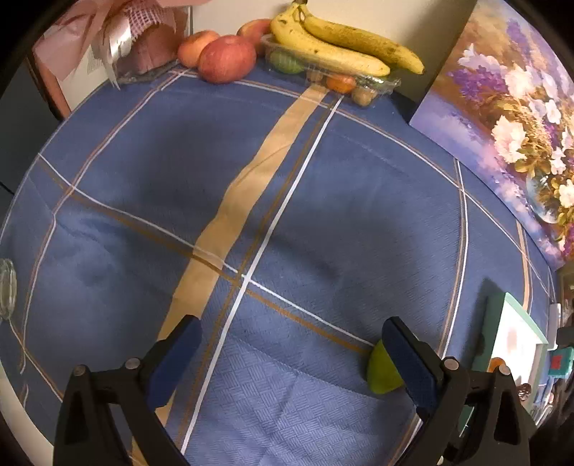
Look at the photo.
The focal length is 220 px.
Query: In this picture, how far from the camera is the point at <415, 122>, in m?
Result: Around 0.231 m.
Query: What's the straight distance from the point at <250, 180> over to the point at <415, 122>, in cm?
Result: Around 24.8 cm.
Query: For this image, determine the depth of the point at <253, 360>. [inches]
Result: Around 5.4 in.
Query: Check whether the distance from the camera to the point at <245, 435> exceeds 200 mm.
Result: No.
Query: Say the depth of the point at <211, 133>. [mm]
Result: Around 182 mm.
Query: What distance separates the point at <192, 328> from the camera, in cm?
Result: Around 9.2 cm.
